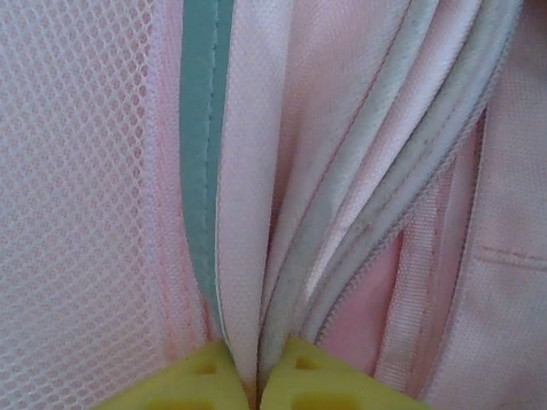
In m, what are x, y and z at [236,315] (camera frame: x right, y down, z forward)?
(-0.007, 0.022, 0.090)

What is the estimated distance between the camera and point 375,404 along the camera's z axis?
2.89 inches

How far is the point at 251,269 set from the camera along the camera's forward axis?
90mm

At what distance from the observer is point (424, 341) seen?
132 mm

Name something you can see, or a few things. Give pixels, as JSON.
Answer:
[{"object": "teal strip", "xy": [202, 99]}]

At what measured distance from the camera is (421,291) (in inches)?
5.15

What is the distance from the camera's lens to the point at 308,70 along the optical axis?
10.4 cm

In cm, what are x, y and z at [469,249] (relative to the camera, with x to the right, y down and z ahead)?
(5.5, 1.3, 13.0)

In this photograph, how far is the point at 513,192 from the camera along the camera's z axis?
0.429 feet

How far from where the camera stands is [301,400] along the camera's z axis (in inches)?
3.07

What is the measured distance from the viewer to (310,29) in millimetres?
106
